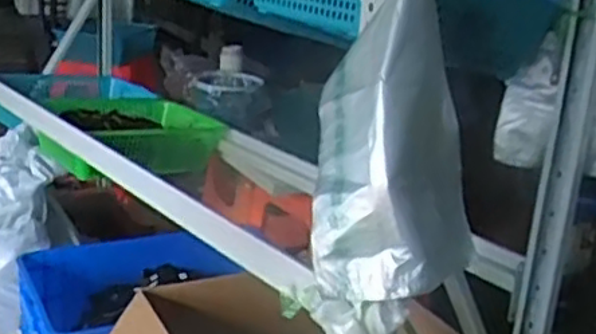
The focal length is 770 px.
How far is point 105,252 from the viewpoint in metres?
1.680

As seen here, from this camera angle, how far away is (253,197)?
7.506 feet

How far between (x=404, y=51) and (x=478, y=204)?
1.774 feet

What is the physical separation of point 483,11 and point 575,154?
0.837 feet

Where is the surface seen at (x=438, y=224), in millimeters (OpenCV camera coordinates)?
(150, 62, 832)

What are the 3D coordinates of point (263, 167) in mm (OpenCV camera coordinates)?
(-73, 0, 1641)

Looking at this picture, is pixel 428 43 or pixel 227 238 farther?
pixel 227 238

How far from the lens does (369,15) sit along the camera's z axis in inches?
31.55

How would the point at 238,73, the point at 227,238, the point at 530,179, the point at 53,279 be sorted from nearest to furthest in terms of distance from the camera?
the point at 227,238 < the point at 530,179 < the point at 53,279 < the point at 238,73

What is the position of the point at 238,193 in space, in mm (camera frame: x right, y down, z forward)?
(-182, 82, 2345)

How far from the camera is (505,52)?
1.103m

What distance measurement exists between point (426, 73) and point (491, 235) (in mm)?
513

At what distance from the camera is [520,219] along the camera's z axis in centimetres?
118.2

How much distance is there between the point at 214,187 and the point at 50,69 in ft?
2.075

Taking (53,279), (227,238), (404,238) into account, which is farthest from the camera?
(53,279)

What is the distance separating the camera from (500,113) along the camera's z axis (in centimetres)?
117.7

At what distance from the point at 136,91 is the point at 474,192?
117.2 cm

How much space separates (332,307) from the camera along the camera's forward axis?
2.899 ft

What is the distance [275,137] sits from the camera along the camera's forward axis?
70.45 inches

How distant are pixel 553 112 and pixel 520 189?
13.4 centimetres

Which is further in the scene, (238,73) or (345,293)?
(238,73)

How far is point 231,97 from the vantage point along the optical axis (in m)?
1.910

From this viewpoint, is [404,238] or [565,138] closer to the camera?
[404,238]
